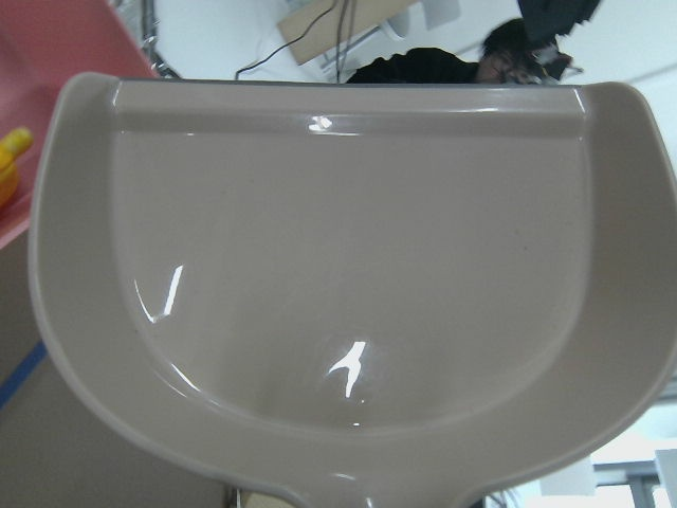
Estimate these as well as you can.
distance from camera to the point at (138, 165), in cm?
I'd say 22.1 centimeters.
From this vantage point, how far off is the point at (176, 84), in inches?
Approximately 8.7 inches.
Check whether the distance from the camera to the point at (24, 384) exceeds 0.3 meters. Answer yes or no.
yes
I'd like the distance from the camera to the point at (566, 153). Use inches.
8.8 inches from the camera.
